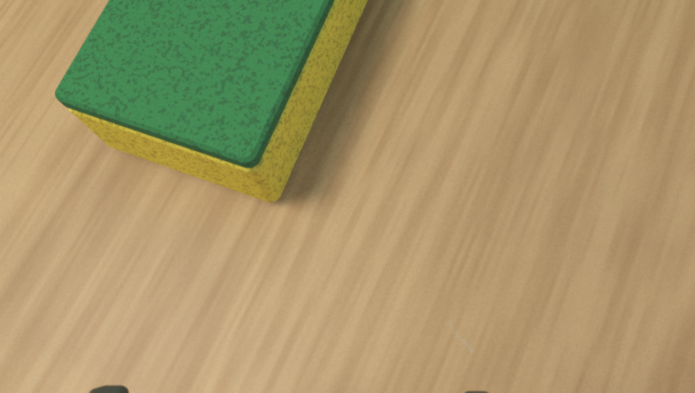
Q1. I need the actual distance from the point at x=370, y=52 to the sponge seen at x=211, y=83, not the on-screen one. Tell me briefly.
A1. About 61 millimeters apart.

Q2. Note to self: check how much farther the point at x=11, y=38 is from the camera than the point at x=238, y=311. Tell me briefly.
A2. Estimated 43 millimeters.

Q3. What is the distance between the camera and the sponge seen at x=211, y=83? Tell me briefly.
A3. Approximately 169 millimeters.

